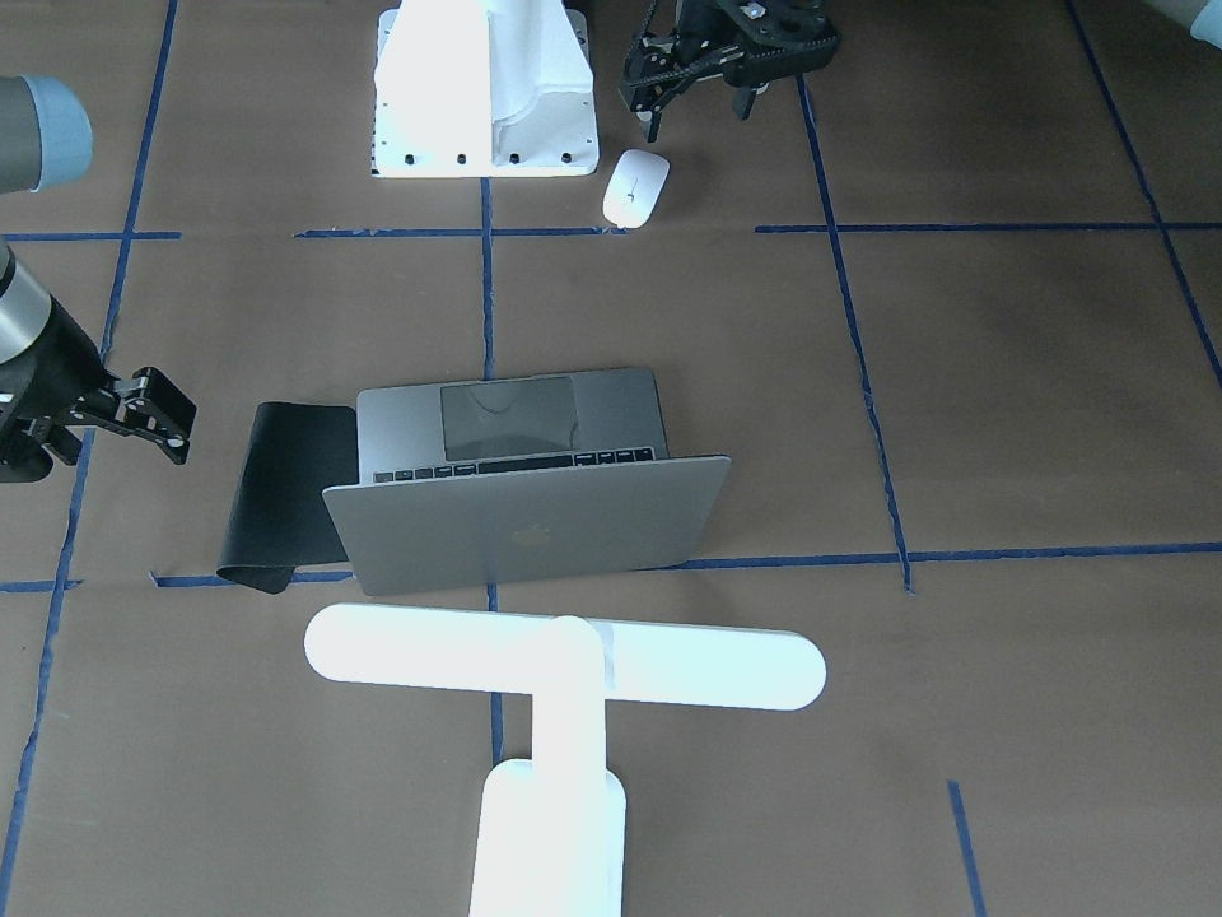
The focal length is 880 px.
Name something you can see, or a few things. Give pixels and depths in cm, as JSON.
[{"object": "black mouse pad", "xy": [280, 521], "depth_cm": 83.8}, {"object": "grey laptop", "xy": [462, 487], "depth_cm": 65.1}, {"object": "white desk lamp", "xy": [550, 836], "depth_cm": 42.3}]
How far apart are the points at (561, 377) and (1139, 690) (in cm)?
62.1
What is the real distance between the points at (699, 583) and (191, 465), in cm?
51.0
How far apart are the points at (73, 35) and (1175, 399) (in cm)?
135.9
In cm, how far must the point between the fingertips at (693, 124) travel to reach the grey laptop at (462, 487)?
40.2
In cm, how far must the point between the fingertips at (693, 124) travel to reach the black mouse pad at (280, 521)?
53.0
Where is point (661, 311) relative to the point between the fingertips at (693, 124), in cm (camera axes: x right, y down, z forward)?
-0.7, 13.8, 17.5
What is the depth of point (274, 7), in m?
1.128
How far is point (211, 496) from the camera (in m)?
0.855
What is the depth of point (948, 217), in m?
1.035
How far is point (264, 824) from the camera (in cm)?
73.5
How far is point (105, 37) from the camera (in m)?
1.087
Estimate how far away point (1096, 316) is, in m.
0.986
